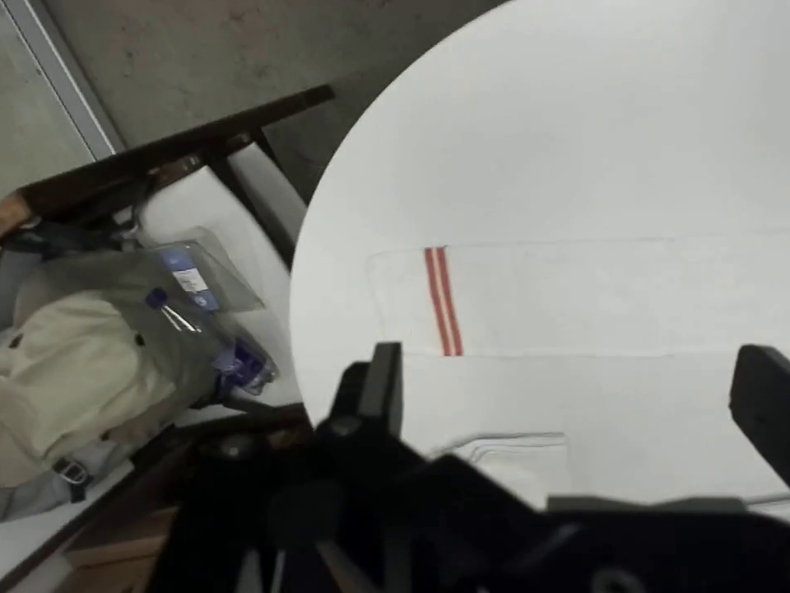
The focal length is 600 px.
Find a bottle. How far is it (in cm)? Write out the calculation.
Location: (240, 363)
Opposite edges: (148, 294), (266, 383)
Span in pixels = √((266 − 148)² + (383 − 294)²) = 148 px
Physical span ≈ 22.4 cm
Depth = focal length × physical span / span in pixels = 600 × 22.4 / 148 = 90.8 cm
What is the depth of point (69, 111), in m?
1.623
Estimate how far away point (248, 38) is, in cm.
143.7
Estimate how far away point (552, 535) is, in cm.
8.2
